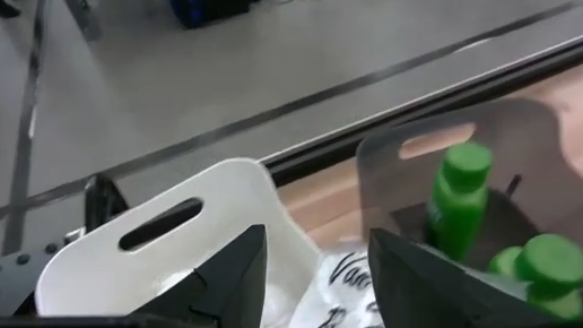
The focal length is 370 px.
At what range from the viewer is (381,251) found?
0.306ft

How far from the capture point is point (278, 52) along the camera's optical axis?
2.133 m

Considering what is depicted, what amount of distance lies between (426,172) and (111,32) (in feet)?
9.148

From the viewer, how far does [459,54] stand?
193.5 centimetres

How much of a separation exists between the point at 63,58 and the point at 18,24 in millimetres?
855

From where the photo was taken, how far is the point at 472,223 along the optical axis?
202 mm

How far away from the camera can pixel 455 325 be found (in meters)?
0.061

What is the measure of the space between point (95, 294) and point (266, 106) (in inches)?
64.22

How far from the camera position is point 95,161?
164.5 centimetres

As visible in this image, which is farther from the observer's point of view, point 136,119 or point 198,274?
point 136,119

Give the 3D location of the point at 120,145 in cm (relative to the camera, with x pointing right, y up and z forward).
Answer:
(-80.6, 8.7, 170.6)

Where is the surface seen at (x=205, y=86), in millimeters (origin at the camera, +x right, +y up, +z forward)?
(-465, 414, 1972)

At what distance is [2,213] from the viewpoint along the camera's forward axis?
1.473 metres

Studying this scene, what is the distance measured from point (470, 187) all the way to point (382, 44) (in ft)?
6.721

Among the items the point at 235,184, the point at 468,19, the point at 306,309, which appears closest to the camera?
the point at 306,309

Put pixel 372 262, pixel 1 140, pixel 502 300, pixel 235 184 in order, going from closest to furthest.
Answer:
pixel 502 300 < pixel 372 262 < pixel 235 184 < pixel 1 140

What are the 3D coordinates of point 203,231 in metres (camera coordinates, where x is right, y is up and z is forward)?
(-0.058, -0.044, 0.238)

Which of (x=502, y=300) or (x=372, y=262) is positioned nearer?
(x=502, y=300)

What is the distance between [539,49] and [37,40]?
10.369ft

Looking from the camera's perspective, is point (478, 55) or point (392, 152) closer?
point (392, 152)

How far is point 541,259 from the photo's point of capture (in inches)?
5.81

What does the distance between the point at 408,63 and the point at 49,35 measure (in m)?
2.491

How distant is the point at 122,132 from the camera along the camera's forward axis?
177.2 centimetres
